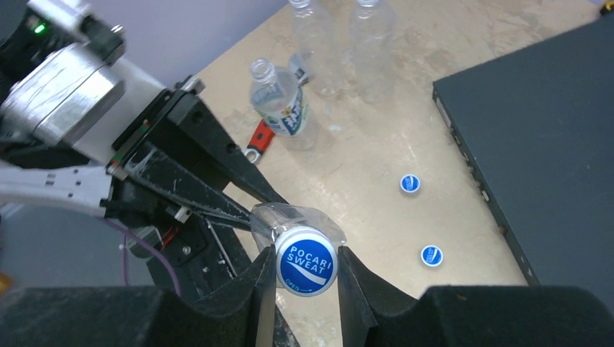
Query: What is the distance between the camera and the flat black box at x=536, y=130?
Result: about 42.6 cm
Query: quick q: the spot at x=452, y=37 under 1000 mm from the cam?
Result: yes
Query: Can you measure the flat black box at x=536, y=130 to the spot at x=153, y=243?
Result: about 63.5 cm
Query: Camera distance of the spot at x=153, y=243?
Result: about 56.4 cm
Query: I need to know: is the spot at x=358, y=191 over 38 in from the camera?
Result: no
